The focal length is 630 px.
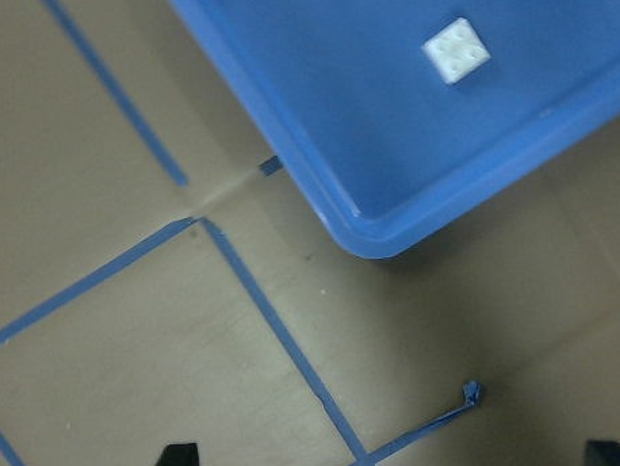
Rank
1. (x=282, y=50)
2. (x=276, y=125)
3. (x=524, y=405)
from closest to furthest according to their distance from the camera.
(x=276, y=125), (x=282, y=50), (x=524, y=405)

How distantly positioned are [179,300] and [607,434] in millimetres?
361

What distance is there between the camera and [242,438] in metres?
0.52

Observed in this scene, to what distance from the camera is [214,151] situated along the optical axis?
1.588 ft

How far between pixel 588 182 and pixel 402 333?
185mm

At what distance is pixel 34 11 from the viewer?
0.48m

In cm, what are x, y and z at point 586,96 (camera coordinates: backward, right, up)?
(-46.0, 20.8, 10.2)

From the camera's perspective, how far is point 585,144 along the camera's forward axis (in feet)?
1.53

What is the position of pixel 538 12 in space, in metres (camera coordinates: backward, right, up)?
(-0.454, 0.169, 0.163)

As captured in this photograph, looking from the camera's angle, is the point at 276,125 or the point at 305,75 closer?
the point at 276,125

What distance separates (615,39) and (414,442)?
349mm

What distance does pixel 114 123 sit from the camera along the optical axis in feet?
1.59

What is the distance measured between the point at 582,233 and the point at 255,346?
10.70 inches

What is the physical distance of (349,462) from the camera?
51.5 centimetres

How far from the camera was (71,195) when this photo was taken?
19.53 inches

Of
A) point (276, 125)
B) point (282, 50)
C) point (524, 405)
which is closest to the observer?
point (276, 125)

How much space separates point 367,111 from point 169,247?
186 mm

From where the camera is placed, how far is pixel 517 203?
47.6 cm

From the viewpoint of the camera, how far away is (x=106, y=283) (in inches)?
19.87

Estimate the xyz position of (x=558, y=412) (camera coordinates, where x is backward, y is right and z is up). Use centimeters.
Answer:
(-49.9, 20.1, -14.5)

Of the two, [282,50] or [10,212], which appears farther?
[10,212]

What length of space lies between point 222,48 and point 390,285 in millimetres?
216

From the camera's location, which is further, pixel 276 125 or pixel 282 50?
pixel 282 50
